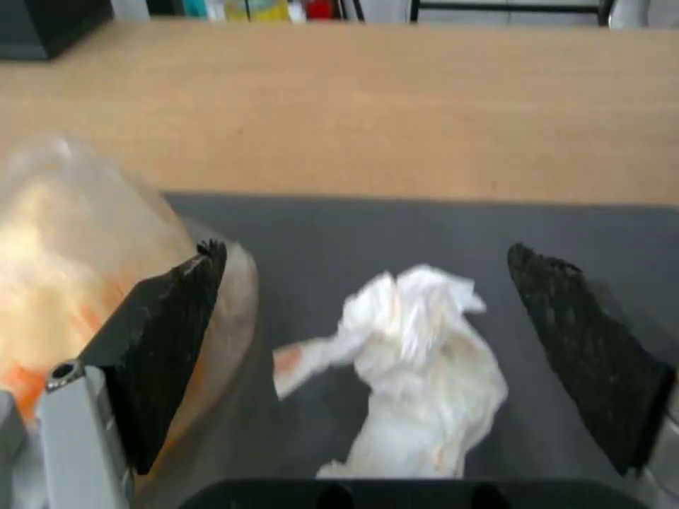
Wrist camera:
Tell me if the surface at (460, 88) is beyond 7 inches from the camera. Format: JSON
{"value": true}

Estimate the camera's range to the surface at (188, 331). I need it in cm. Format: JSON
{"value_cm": 9.9}

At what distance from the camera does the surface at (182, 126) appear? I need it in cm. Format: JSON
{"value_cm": 24.4}

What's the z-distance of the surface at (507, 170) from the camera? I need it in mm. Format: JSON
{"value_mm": 221}

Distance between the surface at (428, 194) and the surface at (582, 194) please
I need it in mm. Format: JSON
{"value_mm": 97}

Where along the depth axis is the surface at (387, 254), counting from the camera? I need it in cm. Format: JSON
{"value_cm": 16.8}

